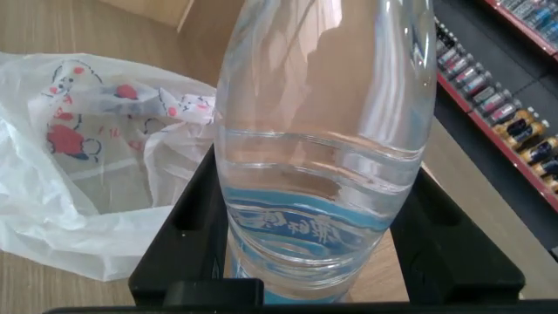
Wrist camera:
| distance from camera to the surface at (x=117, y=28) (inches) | 21.2 |
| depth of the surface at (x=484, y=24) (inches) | 66.8 |
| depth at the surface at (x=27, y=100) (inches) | 11.4 |
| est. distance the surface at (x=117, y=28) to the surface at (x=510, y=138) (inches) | 75.3 |
